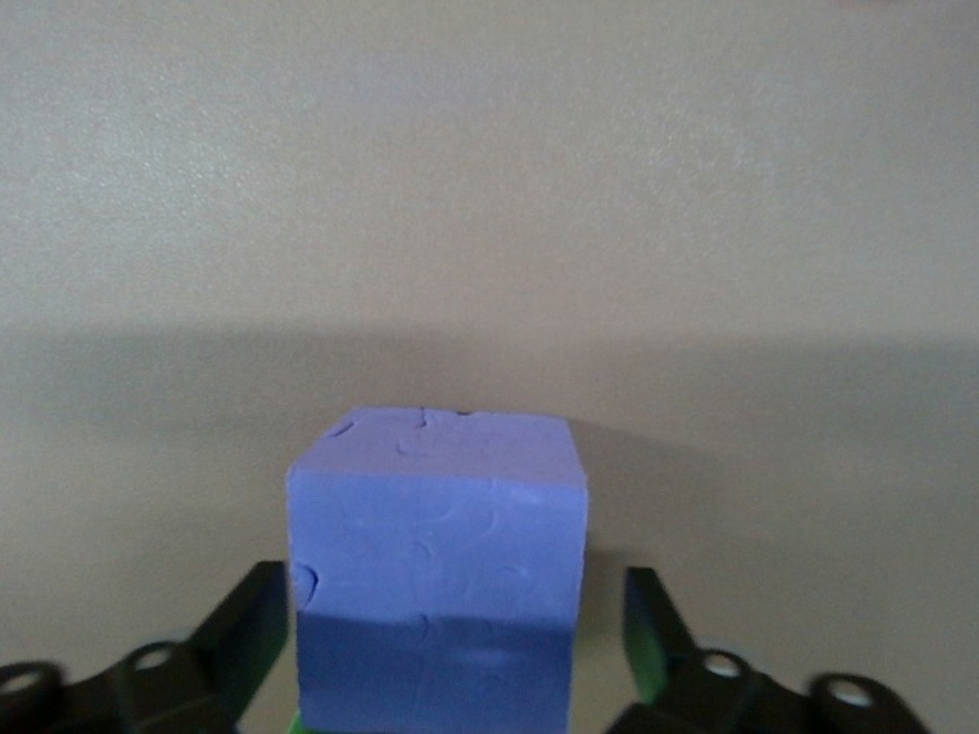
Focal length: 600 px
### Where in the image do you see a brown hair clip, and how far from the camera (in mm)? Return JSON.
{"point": null, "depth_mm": null}

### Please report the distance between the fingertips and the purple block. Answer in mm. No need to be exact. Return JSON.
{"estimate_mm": 51}

